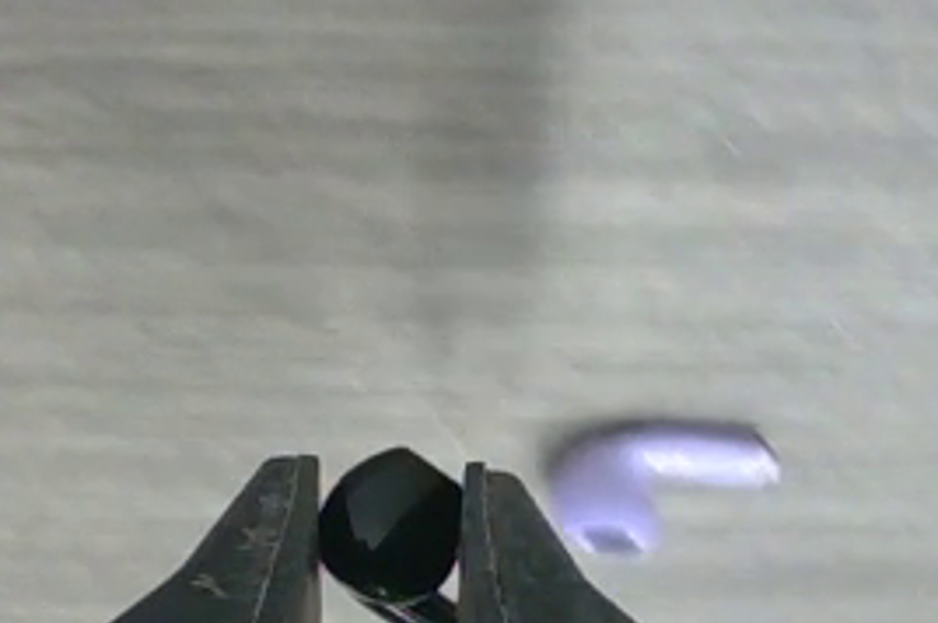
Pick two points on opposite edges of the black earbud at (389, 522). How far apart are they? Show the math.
Physical size ≈ 1.8 cm
Opposite edges: (387, 619), (392, 451)
Size in the image = √((392 − 387)² + (619 − 451)²) = 168 px
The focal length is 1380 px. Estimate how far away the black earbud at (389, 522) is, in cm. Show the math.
Depth = focal length × physical size / size in the image = 1380 × 1.8 / 168 = 14.8 cm
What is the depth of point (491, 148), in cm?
18.2
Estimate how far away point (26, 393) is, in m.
0.196
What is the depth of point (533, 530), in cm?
12.1
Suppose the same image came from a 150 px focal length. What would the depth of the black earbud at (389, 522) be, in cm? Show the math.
Depth = focal length × physical size / size in the image = 150 × 1.8 / 168 = 1.6 cm
